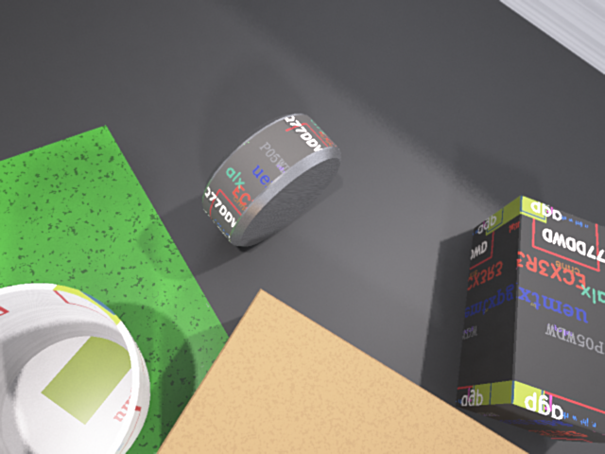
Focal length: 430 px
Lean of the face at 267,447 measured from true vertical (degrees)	90
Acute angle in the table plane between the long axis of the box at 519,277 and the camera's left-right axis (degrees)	74
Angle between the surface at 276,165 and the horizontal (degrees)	18
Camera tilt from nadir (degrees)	27
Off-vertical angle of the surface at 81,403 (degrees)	90
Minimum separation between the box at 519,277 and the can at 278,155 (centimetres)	12.0
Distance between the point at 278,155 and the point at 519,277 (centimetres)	16.1
